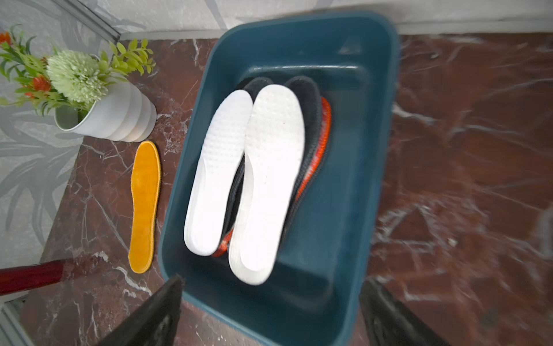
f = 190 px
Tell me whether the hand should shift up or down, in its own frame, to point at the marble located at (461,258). It's down in the gripper's frame.
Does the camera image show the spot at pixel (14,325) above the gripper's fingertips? No.
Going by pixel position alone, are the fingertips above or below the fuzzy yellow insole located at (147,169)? In the photo, the fingertips are below the fuzzy yellow insole located at (147,169).
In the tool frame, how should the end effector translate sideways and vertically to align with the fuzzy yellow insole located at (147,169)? Shift 25.1 cm left and 8.0 cm down.
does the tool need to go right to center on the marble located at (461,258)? yes
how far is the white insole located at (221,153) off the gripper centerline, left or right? It's 7.2 cm left.
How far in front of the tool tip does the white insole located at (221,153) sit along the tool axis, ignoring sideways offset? Something like 20.2 cm.
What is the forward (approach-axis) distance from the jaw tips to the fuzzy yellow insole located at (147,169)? Roughly 29.0 cm ahead of the tips.
